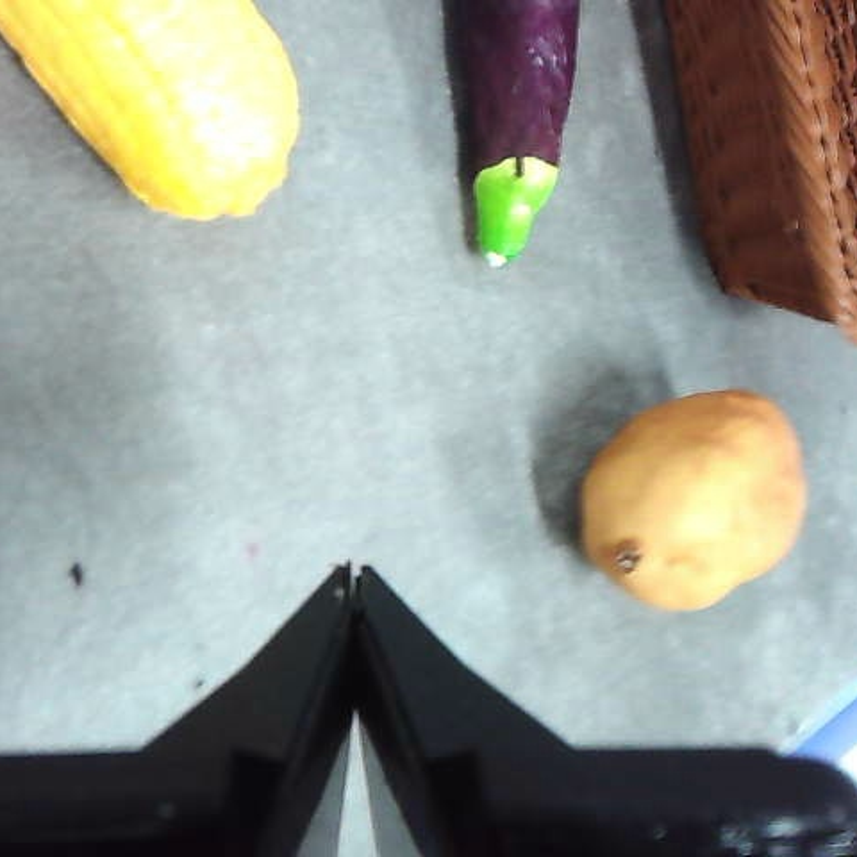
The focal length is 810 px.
**Which is the farther of the yellow corn cob at x=179, y=88 and the basket at x=797, y=115 from the gripper's fingertips?**
basket

**The eggplant at x=511, y=45 is the destination. Which way should the basket at x=797, y=115 be pushed: left or right?**
left

**The eggplant at x=511, y=45 is fixed. To meet it, should the yellow corn cob at x=179, y=88 go farther from the camera or closer to the camera? Reply with one of those two words.**
farther

